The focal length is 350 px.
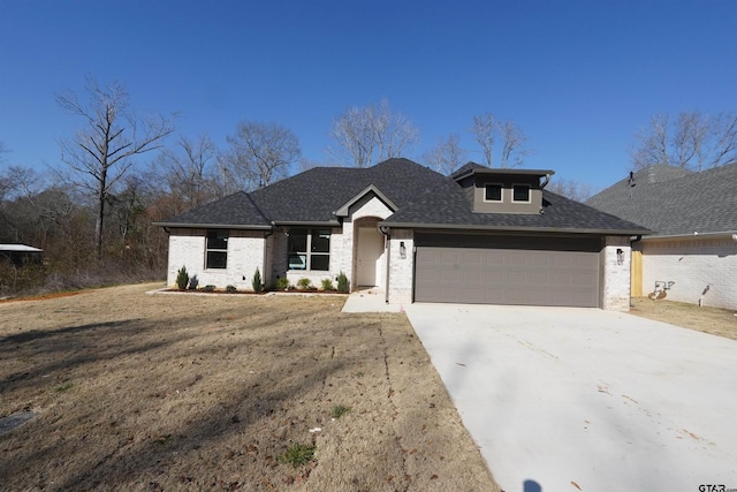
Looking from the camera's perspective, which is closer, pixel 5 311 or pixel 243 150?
pixel 5 311

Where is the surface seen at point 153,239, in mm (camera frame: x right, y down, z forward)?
(-13316, -428, 21609)

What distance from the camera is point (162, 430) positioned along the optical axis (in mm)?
3338

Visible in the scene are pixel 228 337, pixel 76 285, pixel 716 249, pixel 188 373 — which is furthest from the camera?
pixel 76 285

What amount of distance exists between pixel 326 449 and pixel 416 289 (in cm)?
845

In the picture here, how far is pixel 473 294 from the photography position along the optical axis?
11.3 metres

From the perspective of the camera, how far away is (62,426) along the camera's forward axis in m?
3.38

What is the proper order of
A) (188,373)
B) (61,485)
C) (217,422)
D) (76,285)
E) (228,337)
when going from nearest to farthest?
(61,485) < (217,422) < (188,373) < (228,337) < (76,285)

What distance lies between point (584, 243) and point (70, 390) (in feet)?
42.4

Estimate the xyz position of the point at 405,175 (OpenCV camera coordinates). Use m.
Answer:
(1.89, -3.55, 17.59)

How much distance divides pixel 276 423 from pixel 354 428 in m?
0.78

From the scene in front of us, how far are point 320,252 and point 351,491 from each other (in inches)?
460

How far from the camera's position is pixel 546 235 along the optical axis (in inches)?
445

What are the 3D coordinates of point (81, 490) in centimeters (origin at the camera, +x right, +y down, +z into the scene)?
(-205, 175, 249)

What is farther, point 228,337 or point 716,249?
point 716,249

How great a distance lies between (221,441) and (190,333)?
4525mm

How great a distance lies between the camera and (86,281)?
15781mm

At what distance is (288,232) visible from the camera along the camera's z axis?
1412 centimetres

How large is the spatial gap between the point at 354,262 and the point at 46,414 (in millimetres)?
10854

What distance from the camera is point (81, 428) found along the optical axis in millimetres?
3355

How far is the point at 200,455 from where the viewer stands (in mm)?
2943

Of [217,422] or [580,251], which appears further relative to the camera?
[580,251]

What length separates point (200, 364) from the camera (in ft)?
17.1
